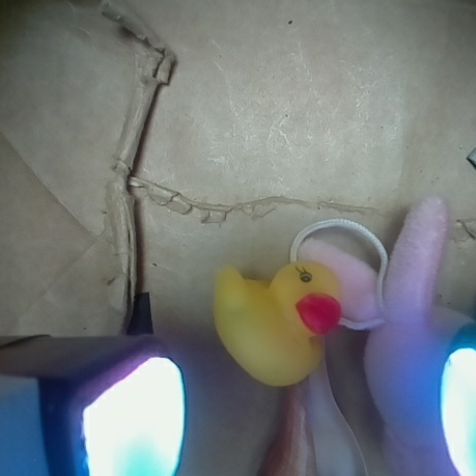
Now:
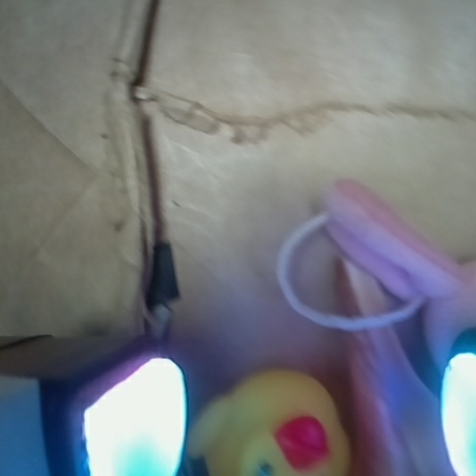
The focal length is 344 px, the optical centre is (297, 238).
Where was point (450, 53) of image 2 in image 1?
[367, 167]
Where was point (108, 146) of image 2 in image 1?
[106, 219]
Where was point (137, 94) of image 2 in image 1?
[131, 183]
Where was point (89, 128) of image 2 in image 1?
[93, 203]
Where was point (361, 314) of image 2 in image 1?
moved
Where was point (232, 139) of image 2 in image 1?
[201, 220]
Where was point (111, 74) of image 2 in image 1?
[112, 168]
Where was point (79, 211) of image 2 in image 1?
[80, 265]
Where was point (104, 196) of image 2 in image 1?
[101, 256]
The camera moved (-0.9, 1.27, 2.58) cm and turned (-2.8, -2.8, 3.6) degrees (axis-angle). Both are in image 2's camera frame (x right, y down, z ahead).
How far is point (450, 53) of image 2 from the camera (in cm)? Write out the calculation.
Match in image 1: (367, 167)
Lens distortion: too large to triangulate
Depth ≈ 6.9 cm
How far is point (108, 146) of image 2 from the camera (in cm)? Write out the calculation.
Match in image 1: (106, 219)
Lens distortion: too large to triangulate
Depth ≈ 7.1 cm
